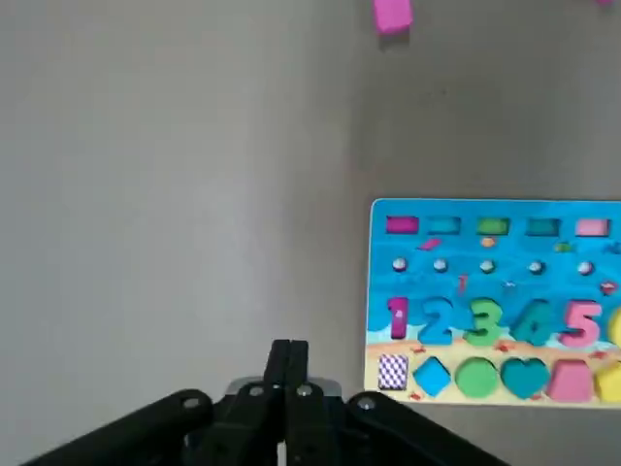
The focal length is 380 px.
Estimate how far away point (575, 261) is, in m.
0.299
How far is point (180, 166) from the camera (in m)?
0.299
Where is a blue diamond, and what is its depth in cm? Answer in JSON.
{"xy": [432, 376], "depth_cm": 32.1}
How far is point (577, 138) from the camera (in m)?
0.282
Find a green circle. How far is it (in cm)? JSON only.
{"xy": [477, 374], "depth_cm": 31.8}
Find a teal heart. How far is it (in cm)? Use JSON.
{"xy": [525, 378], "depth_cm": 31.7}
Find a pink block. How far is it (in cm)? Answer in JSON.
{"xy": [391, 21], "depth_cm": 26.0}
